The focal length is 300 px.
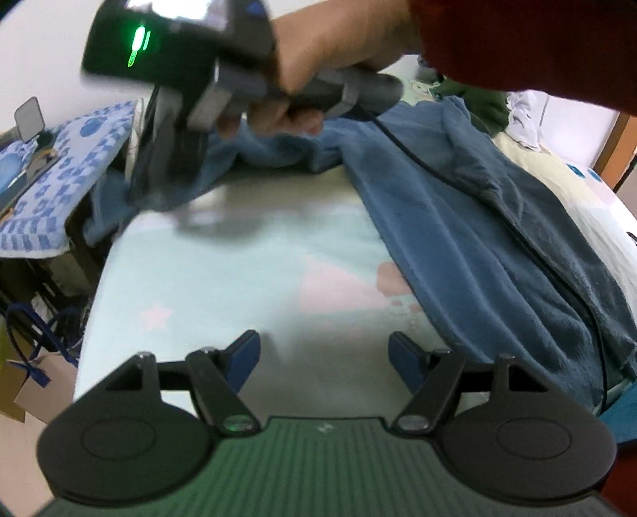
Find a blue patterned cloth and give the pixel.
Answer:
(59,167)

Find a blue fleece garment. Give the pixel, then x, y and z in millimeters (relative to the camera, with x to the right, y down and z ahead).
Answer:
[470,223], at (138, -39, 262)

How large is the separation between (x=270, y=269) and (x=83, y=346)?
0.515 ft

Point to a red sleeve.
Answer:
[491, 46]

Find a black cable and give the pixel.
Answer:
[557,278]

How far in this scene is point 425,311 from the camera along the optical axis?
0.659 ft

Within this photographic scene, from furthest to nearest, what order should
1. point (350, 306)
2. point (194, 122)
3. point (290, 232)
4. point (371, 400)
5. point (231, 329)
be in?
point (290, 232)
point (350, 306)
point (231, 329)
point (371, 400)
point (194, 122)

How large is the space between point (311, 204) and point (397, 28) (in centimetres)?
16.8

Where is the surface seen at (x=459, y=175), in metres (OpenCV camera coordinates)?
(0.154, -0.102, 0.310)

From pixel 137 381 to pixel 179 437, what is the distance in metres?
0.037

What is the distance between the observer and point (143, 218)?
234 millimetres

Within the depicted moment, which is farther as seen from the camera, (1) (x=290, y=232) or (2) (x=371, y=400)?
(1) (x=290, y=232)

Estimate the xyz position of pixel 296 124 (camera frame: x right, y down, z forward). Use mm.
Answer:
(-20, -89, 172)

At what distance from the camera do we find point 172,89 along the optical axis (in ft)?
0.334

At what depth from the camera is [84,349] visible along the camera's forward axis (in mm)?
150

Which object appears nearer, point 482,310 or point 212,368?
point 212,368

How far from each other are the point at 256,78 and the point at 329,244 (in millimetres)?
144

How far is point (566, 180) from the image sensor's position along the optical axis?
414mm

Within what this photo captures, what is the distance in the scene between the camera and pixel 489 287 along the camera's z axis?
211 millimetres

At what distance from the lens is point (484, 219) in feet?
0.879

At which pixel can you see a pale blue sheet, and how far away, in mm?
(223, 271), 207 mm

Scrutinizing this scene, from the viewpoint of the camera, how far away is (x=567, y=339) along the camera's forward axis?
0.184 metres
